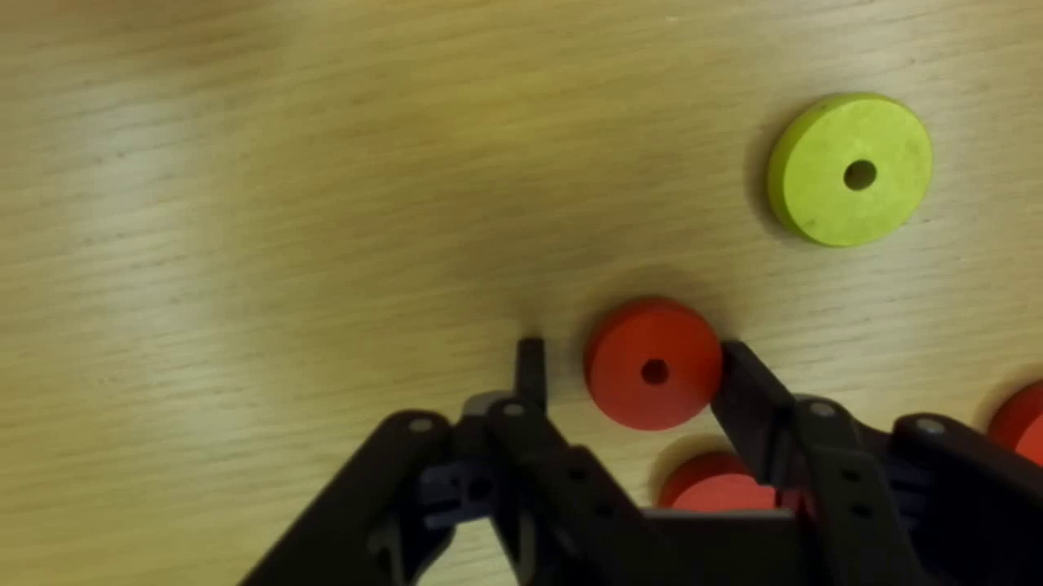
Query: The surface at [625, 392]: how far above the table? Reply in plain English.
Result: Its height is 1.6 centimetres.
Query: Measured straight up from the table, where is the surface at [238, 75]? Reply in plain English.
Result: Its height is 0.0 centimetres.
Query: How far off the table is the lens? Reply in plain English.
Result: The camera is at 15.2 centimetres.
